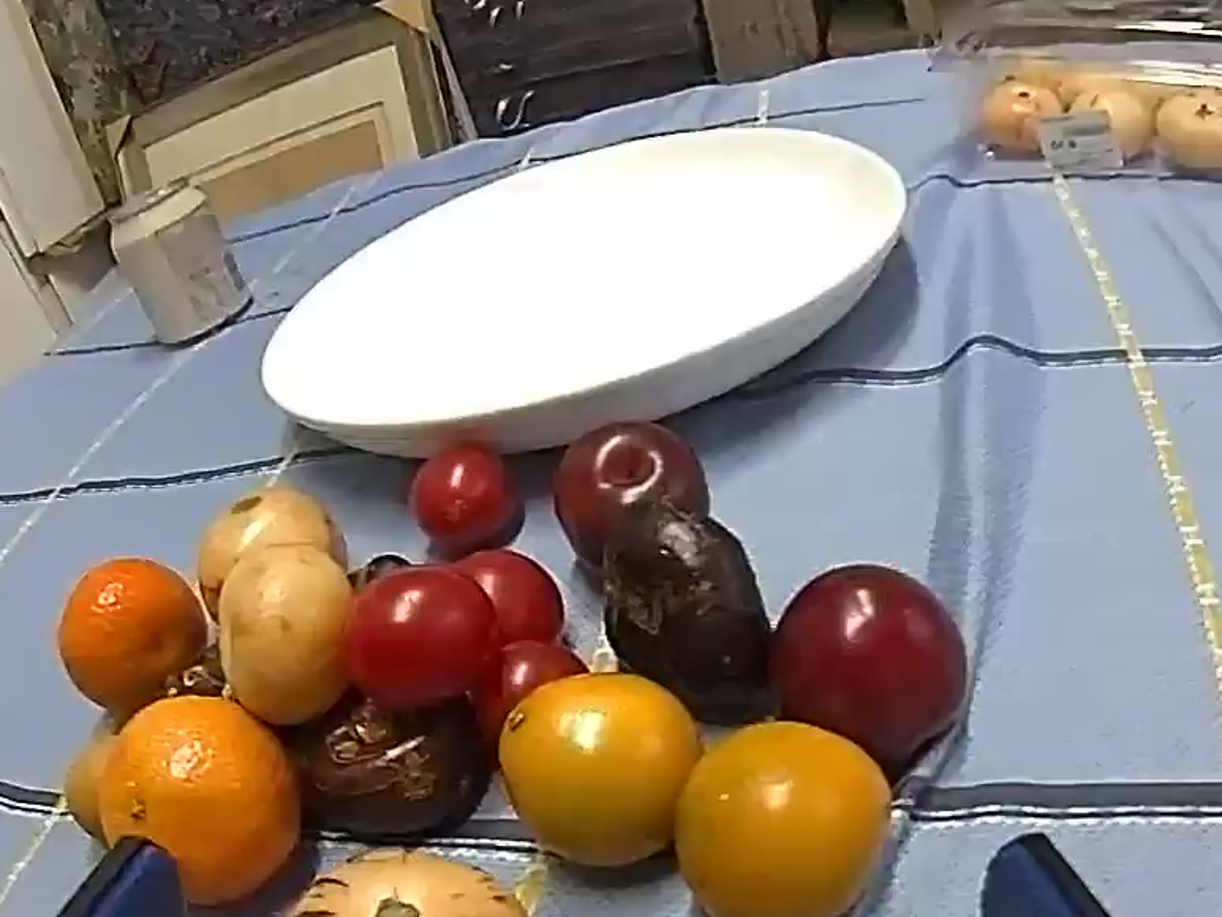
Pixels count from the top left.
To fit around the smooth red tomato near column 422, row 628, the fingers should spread 3.3 centimetres.
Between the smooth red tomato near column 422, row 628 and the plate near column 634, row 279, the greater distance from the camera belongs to the plate.
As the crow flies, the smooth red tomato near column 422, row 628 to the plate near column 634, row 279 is 24.7 centimetres.
